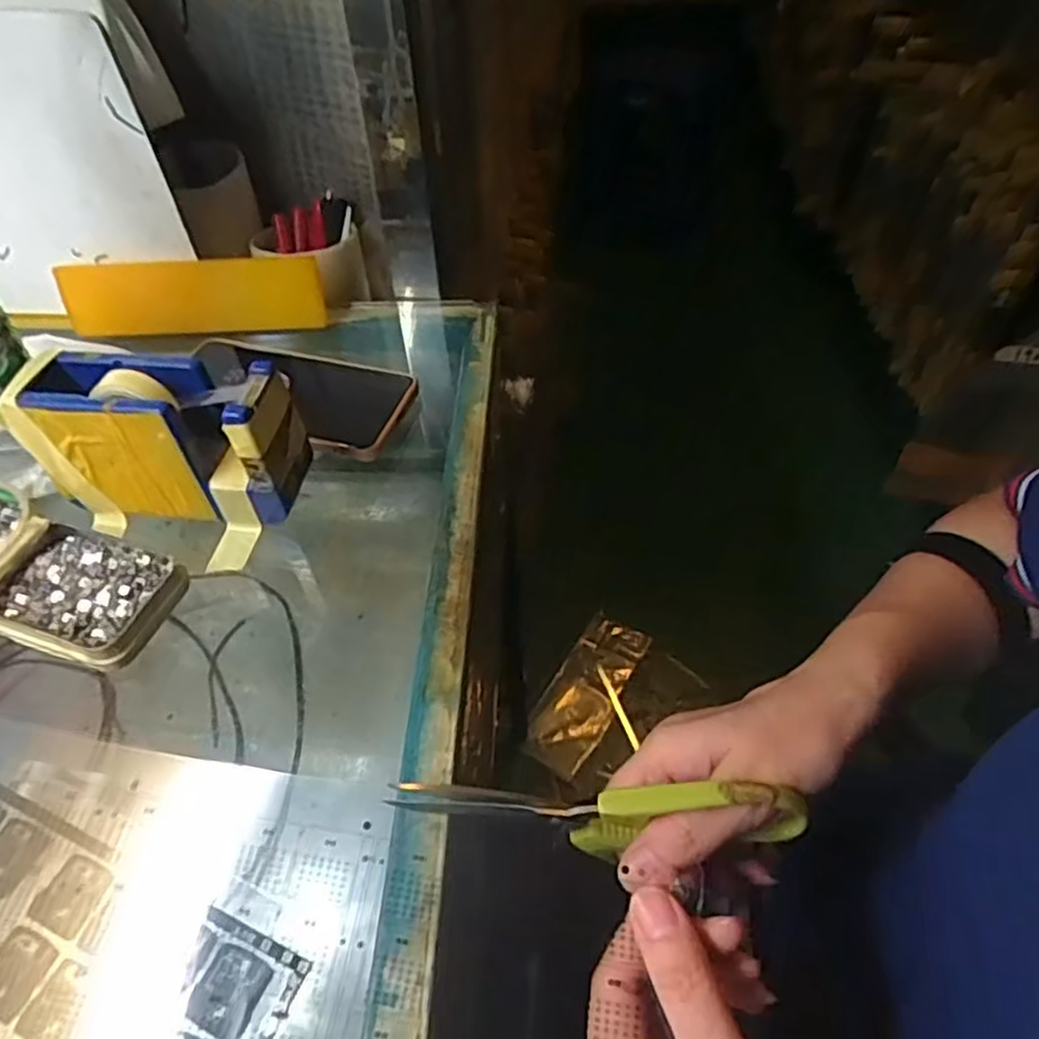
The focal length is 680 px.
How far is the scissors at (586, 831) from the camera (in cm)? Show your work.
Edge pixels: (394, 806), (806, 803)
True span parallel to the image plane ~ 16.7 cm
Span in the image = sqrt((806 - 394)**2 + (806 - 803)**2) = 412 px
Depth = focal length * true span / span in the image = 680 * 16.7 / 412 = 27.6 cm
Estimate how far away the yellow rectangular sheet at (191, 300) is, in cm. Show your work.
Edge pixels: (62, 302), (323, 291)
True span parallel to the image plane ~ 19.0 cm
Span in the image = sqrt((323 - 62)**2 + (302 - 291)**2) = 261 px
Depth = focal length * true span / span in the image = 680 * 19.0 / 261 = 49.5 cm
